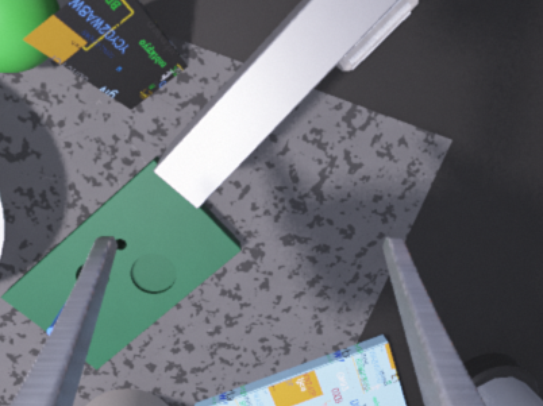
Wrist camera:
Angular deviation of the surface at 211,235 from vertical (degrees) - 90 deg
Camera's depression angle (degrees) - 71 deg
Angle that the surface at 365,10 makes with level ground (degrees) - 0 deg
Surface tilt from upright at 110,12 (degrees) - 27 deg
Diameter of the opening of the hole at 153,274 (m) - 0.03 metres
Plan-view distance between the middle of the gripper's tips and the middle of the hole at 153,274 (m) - 0.11 metres
